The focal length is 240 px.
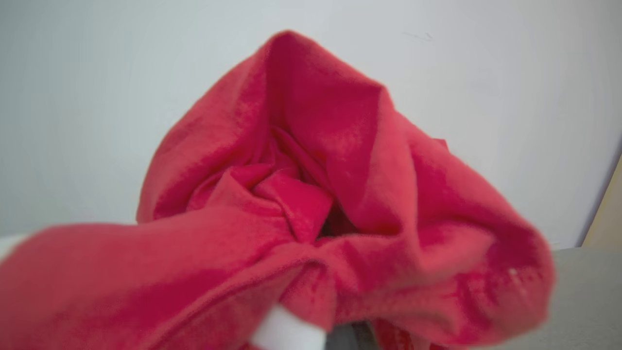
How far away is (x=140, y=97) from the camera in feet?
1.57

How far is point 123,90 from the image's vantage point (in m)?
0.47

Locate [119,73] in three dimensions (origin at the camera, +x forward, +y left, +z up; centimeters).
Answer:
(45.8, 38.2, 24.2)

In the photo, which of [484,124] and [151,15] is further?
[484,124]

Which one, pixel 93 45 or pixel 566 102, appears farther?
pixel 566 102

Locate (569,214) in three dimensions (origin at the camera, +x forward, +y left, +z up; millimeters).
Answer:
(809, -939, -72)

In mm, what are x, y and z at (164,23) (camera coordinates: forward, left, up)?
(447, 286, 335)

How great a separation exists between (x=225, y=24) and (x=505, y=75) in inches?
27.91

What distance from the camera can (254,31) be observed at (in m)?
0.48

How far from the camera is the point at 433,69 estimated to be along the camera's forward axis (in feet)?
1.88

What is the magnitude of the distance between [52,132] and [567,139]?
1.37 m

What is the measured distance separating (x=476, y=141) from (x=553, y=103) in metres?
0.28

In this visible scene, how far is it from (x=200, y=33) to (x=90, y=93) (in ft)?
0.83

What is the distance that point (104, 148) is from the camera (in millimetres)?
493

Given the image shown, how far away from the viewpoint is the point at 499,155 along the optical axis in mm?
682

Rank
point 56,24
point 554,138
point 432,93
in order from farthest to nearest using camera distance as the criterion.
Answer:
1. point 554,138
2. point 432,93
3. point 56,24

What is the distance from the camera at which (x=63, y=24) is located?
412mm

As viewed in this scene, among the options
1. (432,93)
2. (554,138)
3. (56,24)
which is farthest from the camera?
(554,138)

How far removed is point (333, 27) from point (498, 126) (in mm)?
532

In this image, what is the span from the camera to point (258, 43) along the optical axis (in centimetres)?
48.9

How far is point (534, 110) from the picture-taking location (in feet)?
2.15

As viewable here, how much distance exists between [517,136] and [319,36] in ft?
2.08

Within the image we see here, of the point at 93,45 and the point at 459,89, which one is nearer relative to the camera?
the point at 93,45
